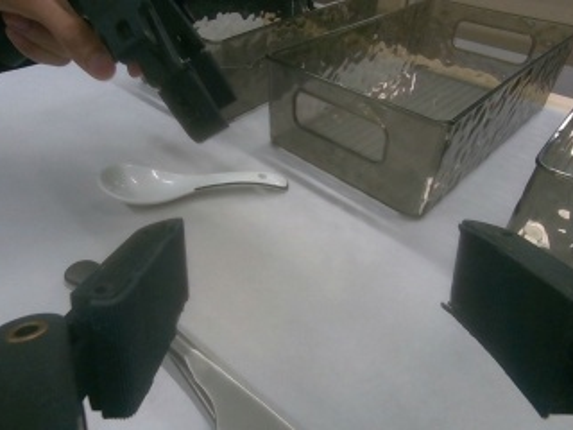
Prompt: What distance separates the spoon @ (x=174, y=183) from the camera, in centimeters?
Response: 30.2

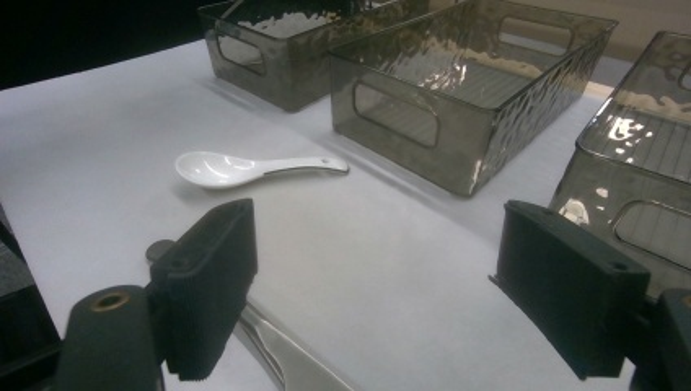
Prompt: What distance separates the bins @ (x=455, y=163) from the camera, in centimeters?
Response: 25.5

